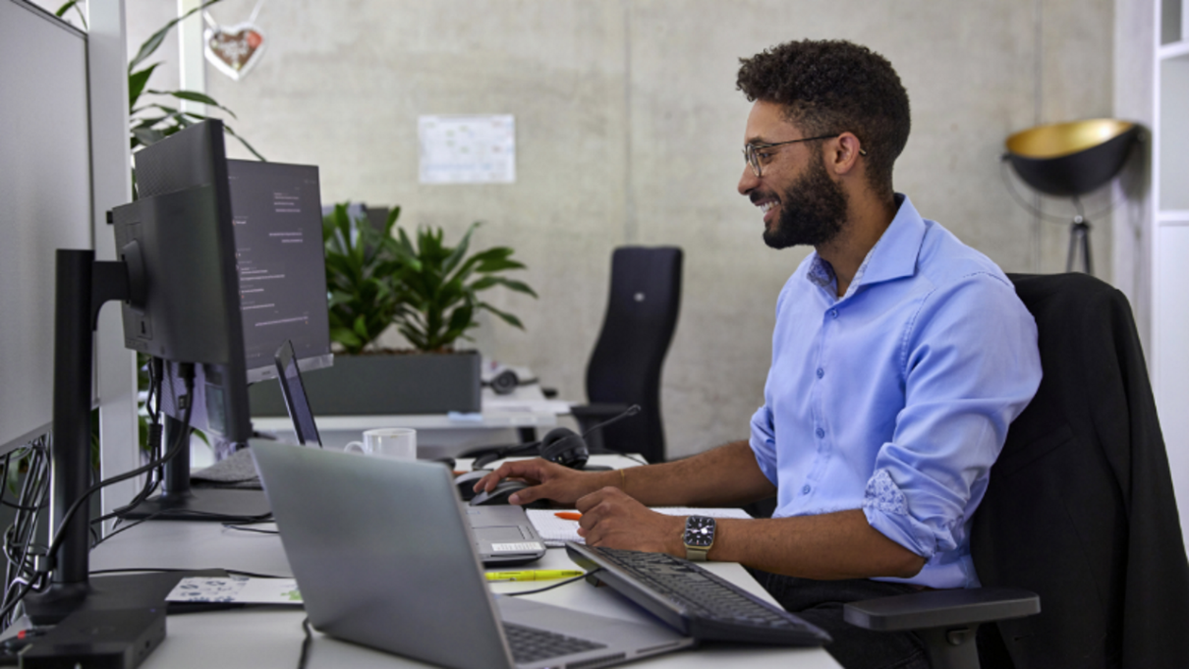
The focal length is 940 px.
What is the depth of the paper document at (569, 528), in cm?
135.8
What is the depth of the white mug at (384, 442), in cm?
153.4
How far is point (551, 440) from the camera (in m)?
1.684
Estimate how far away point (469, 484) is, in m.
1.562
